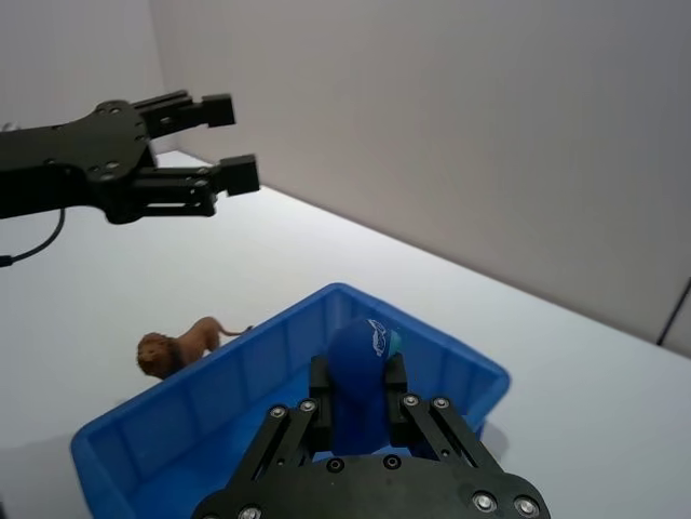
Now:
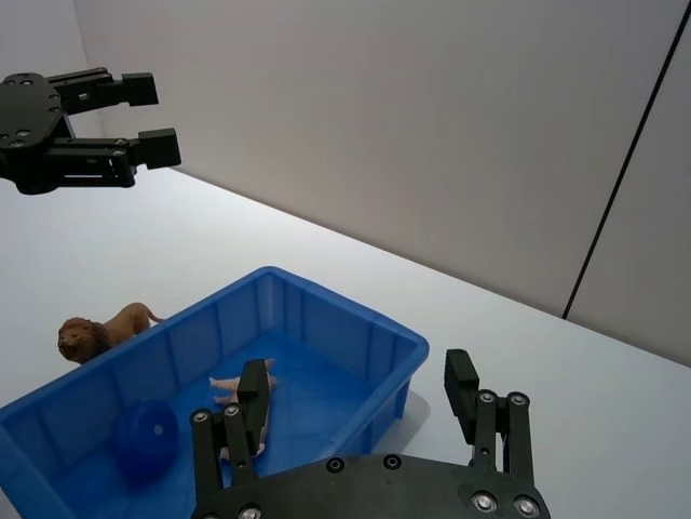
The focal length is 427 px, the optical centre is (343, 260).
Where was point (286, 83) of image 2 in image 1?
[355, 93]
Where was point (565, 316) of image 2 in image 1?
[660, 342]
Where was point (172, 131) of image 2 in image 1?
[252, 158]
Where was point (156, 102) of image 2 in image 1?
[233, 122]
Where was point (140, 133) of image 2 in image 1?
[222, 160]
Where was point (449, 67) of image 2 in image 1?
[532, 71]
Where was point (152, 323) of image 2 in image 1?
[223, 337]
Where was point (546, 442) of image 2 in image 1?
[649, 495]
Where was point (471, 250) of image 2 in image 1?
[552, 267]
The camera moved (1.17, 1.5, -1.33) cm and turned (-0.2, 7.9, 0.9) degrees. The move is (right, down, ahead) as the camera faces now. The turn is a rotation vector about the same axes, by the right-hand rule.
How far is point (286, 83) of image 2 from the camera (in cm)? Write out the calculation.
Same point in image 1: (355, 93)
Lens distortion: small
Corrected for the turn = (355, 93) rotated by (0.2, -7.9, -0.9) degrees = (293, 91)
Shift in y = 91 - 83 = 8 px, too small to triangulate
Depth ≈ 58.6 cm
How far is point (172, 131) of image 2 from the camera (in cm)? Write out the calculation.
Same point in image 1: (252, 158)
Lens distortion: small
Corrected for the turn = (252, 158) rotated by (0.2, -7.9, -0.9) degrees = (186, 154)
Shift in y = 154 - 131 = 23 px
Pixels from centre = 154 - 260 = -106 px
Depth = (focal length × move down - pixels from centre × move ahead) / shift = (427 × 1.5 - (-106) × (-1.33)) / 23 = (640.5 - 140.98) / 23 = 499.52 / 23 = 21.7 cm
